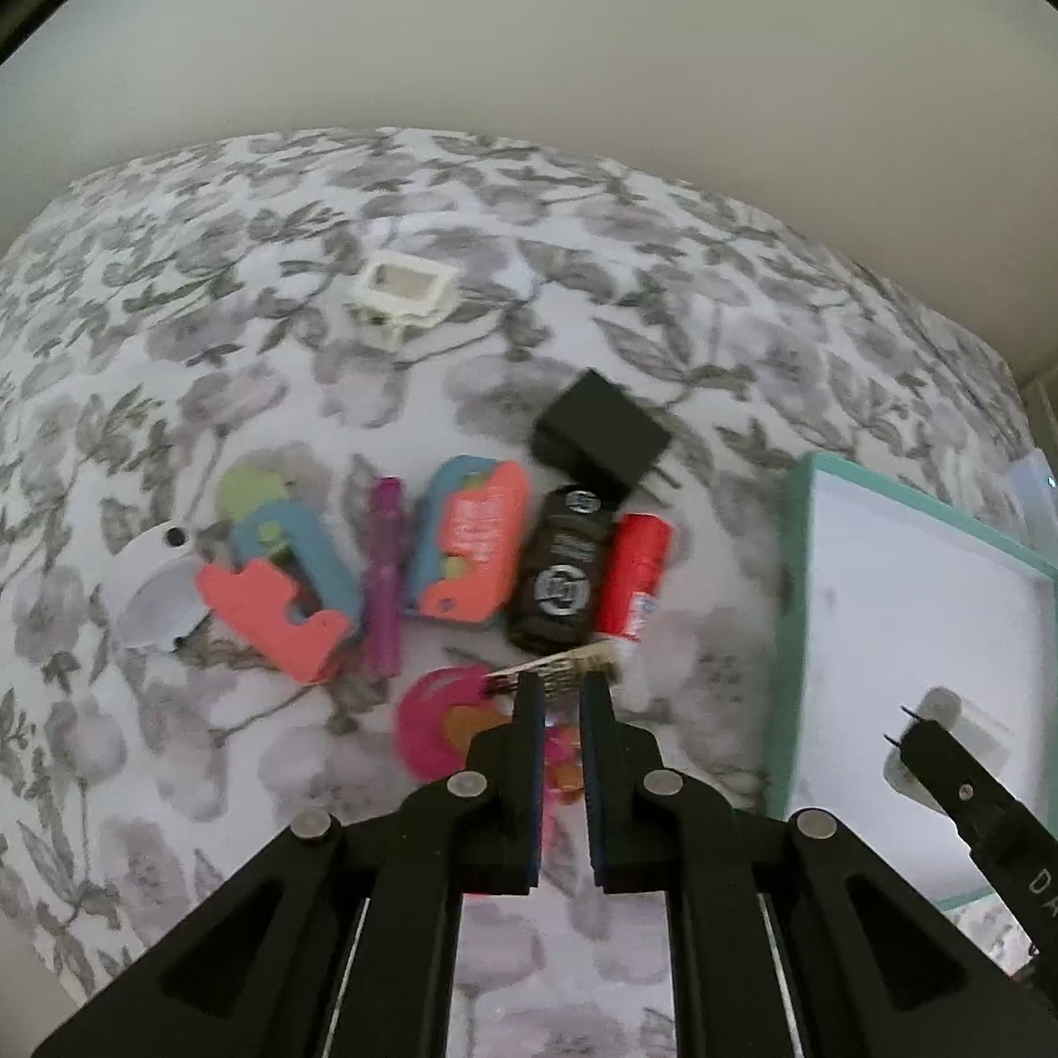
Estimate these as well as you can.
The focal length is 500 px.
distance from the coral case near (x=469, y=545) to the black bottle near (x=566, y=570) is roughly 38 mm
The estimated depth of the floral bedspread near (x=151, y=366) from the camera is 211 mm.
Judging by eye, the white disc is 167 mm from the camera.
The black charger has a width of 50 mm.
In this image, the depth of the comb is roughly 167 mm.
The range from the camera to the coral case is 189 mm.
